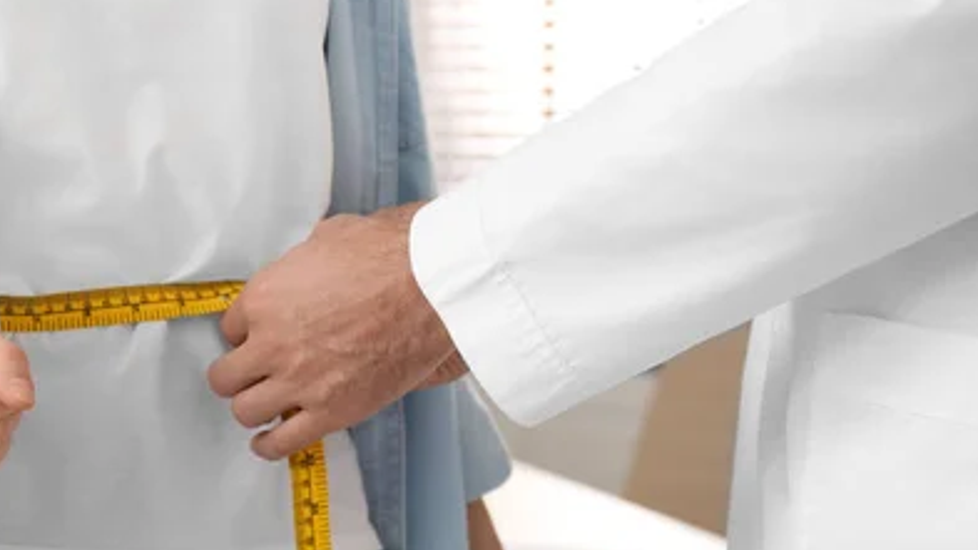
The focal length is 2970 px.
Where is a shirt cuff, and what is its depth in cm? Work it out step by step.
Location: (484, 307)
Edge pixels: (431, 202), (541, 419)
Size in the image = sqrt((541 - 431)^2 + (419 - 202)^2) = 243 px
True size: about 15.7 cm
Distance = focal length * true size / size in the image = 2970 * 15.7 / 243 = 191.9 cm
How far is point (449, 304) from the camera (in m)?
1.94
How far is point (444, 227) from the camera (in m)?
1.93
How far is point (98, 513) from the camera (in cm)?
203.8
